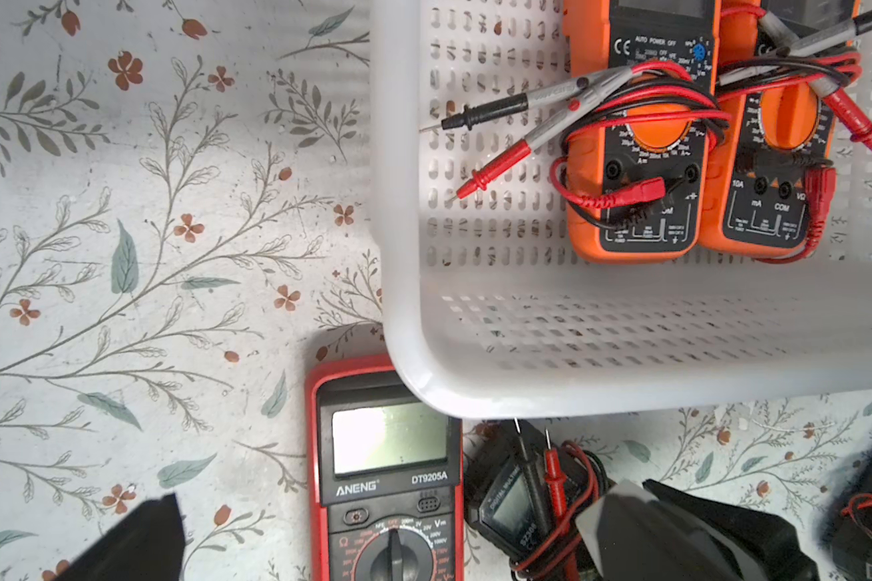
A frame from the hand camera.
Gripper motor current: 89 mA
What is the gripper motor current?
The gripper motor current is 89 mA.

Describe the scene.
A white plastic basket holding two orange multimeters sits on a floral-patterned surface. A red and black ANENG multimeter and a smaller black device with red and black leads lie just below the basket. Dark gripper parts show at the bottom edge.

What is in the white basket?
Two orange multimeters with leads

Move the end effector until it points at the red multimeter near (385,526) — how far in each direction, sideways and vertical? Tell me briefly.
That's 0.1 cm to the right and 13.9 cm down.

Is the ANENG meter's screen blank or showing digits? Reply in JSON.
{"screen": "blank"}

